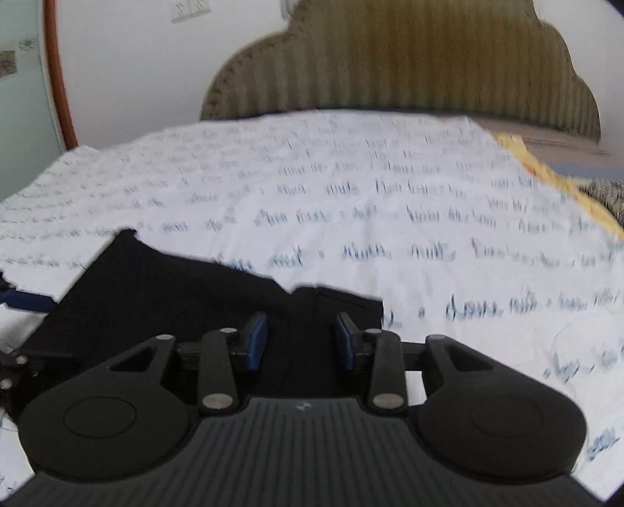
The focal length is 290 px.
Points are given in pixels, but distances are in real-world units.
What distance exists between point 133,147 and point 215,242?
58.9 cm

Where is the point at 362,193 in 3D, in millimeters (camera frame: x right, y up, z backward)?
(65, 70, -336)

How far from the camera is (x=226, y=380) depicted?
2.62 inches

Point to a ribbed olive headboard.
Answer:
(410, 66)

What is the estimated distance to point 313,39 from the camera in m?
0.835

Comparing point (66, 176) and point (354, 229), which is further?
point (66, 176)

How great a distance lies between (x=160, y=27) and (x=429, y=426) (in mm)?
1356

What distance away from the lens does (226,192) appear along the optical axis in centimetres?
37.2

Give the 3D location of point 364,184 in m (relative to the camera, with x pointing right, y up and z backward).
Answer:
(0.071, 0.085, -0.356)

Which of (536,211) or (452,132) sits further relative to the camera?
(452,132)

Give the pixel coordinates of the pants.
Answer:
[187,296]

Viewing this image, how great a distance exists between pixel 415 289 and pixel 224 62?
1110 millimetres

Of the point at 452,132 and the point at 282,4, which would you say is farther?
the point at 282,4

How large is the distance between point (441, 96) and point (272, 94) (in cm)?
66.7

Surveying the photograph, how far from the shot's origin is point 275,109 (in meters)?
0.998

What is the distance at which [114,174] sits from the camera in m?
0.518

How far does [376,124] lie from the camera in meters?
0.587

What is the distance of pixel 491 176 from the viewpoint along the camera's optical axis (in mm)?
389

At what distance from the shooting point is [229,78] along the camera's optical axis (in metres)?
0.918
